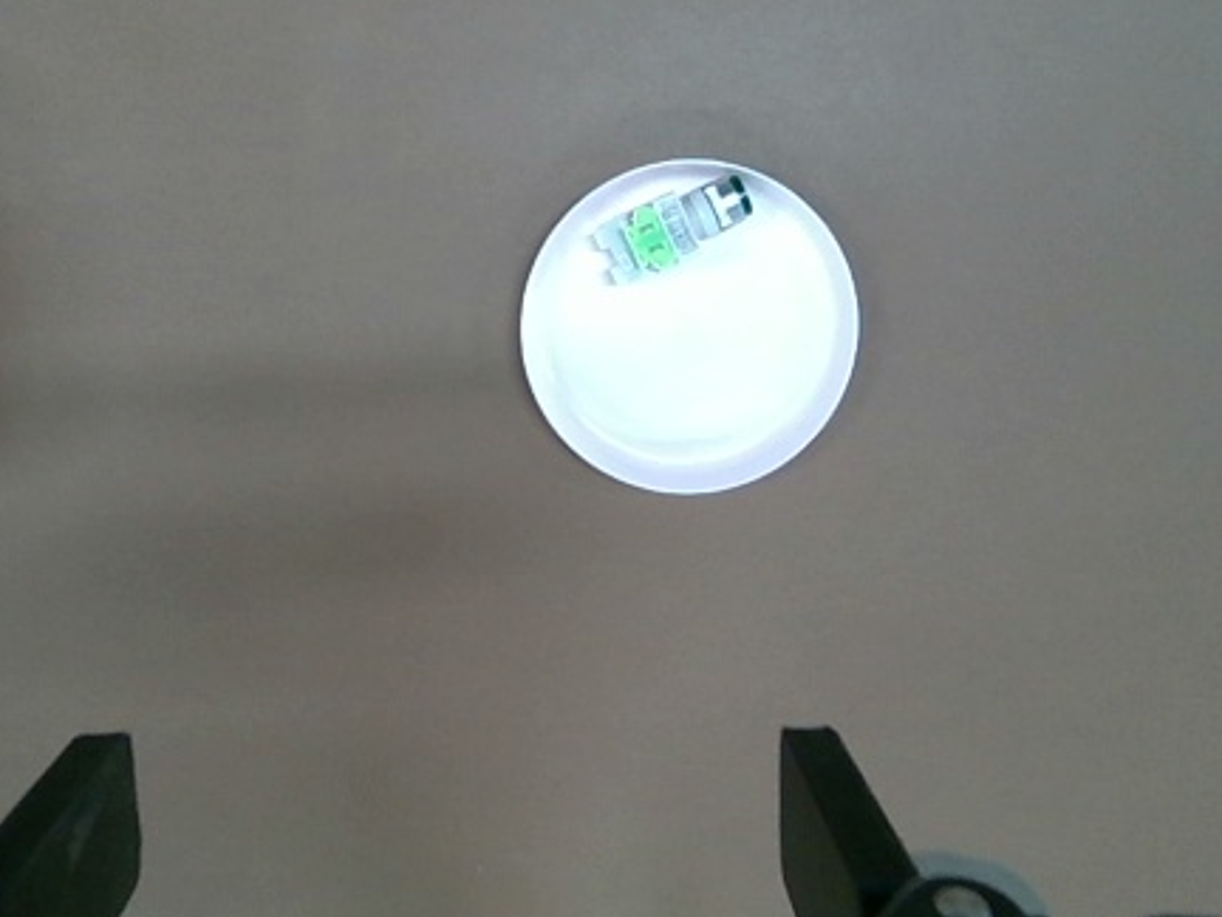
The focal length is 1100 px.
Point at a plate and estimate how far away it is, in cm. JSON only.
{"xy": [688, 377], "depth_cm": 61.7}
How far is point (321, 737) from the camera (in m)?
0.656
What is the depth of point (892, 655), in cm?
63.8
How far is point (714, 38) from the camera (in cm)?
59.3
